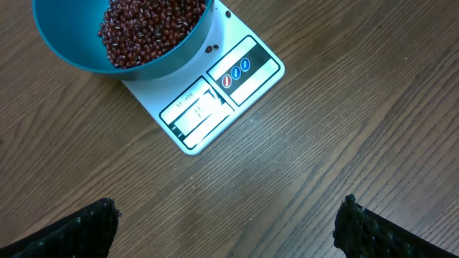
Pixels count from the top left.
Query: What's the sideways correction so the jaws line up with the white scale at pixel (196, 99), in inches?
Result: Left: 1.5in.
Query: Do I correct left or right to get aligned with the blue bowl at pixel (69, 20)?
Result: Left.
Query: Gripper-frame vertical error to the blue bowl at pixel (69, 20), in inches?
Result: Up: 2.7in.
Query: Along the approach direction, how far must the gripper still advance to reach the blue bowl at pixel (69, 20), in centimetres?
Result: Approximately 18.7cm.
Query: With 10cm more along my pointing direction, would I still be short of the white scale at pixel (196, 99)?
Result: Yes.
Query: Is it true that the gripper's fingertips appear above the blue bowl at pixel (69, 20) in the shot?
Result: No.
